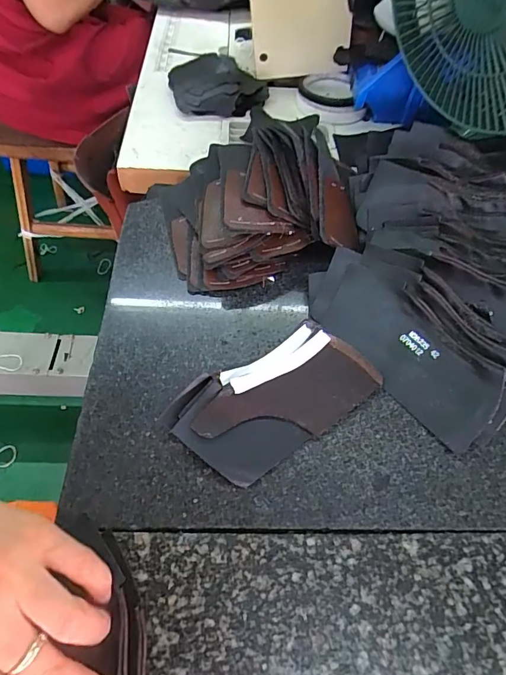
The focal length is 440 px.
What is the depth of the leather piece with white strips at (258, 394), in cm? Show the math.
Endpoints: (193, 452), (347, 344)
Real span ≈ 14.8 cm
Span in the image = √((347 - 193)² + (452 - 344)²) = 188 px
Distance from the camera = focal length · real span / span in the image = 440 · 14.8 / 188 = 34.6 cm
